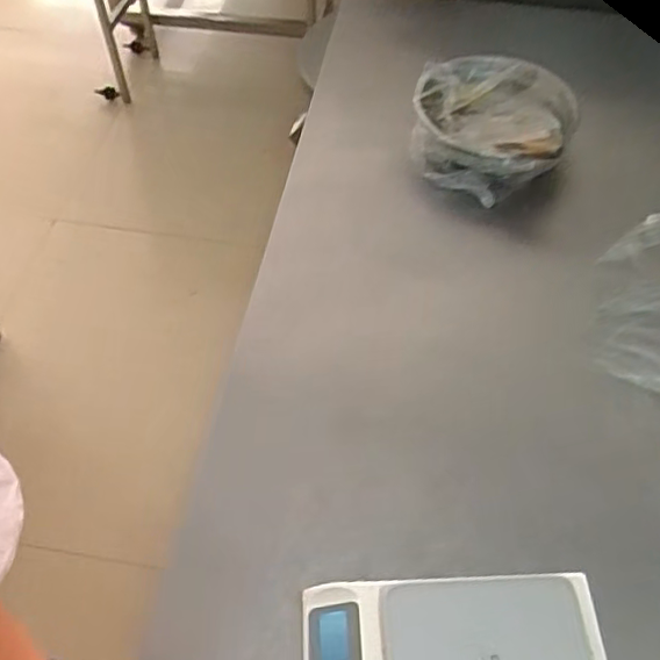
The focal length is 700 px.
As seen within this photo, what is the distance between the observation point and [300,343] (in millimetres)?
615

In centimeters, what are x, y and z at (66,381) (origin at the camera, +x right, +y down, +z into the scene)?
(-61.5, 12.1, 164.2)

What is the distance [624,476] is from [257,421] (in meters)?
0.286

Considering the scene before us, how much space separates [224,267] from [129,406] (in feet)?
1.316

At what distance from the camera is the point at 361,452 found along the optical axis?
21.44 inches

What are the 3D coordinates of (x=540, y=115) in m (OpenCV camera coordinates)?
(0.206, -0.209, 0.686)

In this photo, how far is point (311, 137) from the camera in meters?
0.759

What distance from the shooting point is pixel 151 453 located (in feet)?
4.906

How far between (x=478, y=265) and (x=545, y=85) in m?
0.229

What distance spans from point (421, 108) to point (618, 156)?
22.5cm

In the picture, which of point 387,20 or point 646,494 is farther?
point 387,20

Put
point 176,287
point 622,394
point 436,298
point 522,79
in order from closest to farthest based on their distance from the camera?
1. point 622,394
2. point 436,298
3. point 522,79
4. point 176,287

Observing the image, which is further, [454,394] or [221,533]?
[454,394]

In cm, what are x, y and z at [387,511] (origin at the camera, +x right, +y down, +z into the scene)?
(4.2, 13.3, 51.4)

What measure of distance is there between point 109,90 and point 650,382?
1.971 meters

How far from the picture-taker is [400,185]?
73.3 centimetres

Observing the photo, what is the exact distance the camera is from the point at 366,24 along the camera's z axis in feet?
2.861

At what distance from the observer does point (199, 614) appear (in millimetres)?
486

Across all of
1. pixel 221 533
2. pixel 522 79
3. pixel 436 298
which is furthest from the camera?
pixel 522 79

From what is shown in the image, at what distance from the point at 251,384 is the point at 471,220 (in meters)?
0.282

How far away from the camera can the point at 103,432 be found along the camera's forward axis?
1.561 m

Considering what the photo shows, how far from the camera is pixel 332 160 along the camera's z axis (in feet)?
2.452

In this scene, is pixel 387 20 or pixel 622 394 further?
pixel 387 20
